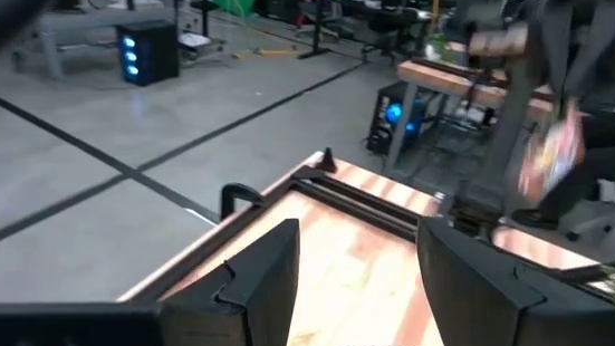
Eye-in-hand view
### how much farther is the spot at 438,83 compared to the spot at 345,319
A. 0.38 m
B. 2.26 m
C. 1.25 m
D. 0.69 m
C

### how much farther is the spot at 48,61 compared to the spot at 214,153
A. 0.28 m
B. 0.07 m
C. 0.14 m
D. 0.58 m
D

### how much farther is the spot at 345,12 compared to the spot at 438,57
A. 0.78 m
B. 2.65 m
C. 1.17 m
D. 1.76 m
B

